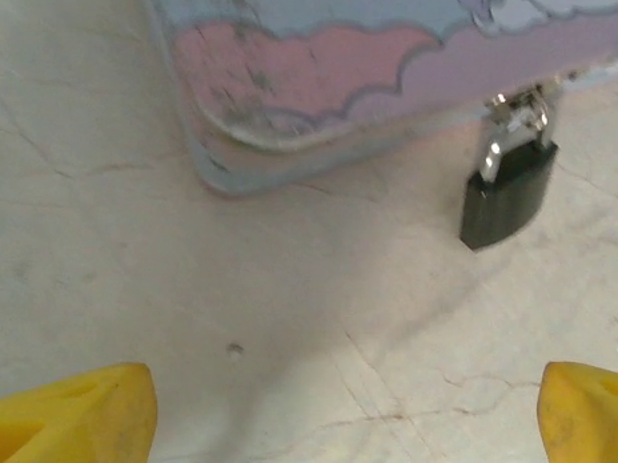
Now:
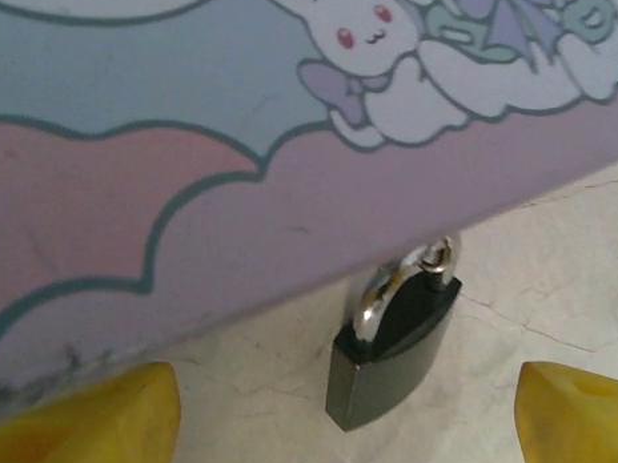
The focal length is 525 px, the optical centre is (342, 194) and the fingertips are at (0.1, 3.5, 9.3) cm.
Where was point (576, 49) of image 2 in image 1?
out of view
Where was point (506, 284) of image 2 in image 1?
[602, 163]
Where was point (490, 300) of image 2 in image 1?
[587, 174]
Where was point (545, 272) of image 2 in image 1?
out of view
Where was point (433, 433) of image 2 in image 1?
[538, 264]
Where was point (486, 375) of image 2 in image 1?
[582, 229]
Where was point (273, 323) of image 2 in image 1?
[423, 179]
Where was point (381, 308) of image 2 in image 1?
[498, 159]
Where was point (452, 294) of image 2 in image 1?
[549, 153]
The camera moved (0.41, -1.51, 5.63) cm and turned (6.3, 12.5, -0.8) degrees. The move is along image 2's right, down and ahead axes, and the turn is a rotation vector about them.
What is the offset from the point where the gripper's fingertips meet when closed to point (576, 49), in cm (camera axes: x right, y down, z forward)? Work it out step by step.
Match in image 1: out of view, so can't triangulate
Depth ≈ 7.3 cm
Right of the camera = (x − centre x) × depth / focal length = (576 − 342) × 7.3 / 525 = 3.3 cm
Down from the camera = (y − centre y) × depth / focal length = (49 − 194) × 7.3 / 525 = -2.0 cm
Offset = (right, down, depth) − fingertips = (3.3, -2.0, 7.3) − (0.1, 3.5, 9.3) = (3.2, -5.5, -2.0) cm
Is that point where the fingertips would close? no
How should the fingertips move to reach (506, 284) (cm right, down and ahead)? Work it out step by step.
Match in image 1: (602, 163)
Lens distortion: small
Corrected for the turn = (602, 163) rotated by (-6.3, -12.5, 0.8) degrees = (471, 224)
Parallax in y = 224 − 284 = -60 px
Pixels from centre = 224 − 194 = 30 px
Depth = (focal length × move down − pixels from centre × move ahead) / parallax = (525 × (-1.51) − 30 × 5.63) / (-60) = (-792.75 − 168.9) / (-60) = -961.65 / (-60) = 16.0 cm
Right of the camera = (x − centre x) × depth / focal length = (506 − 342) × 16.0 / 525 = 5.0 cm
Down from the camera = (y − centre y) × depth / focal length = (284 − 194) × 16.0 / 525 = 2.7 cm
Offset = (right, down, depth) − fingertips = (5.0, 2.7, 16.0) − (0.1, 3.5, 9.3) = (4.9, -0.8, 6.7) cm
Is that point where the fingertips would close? no
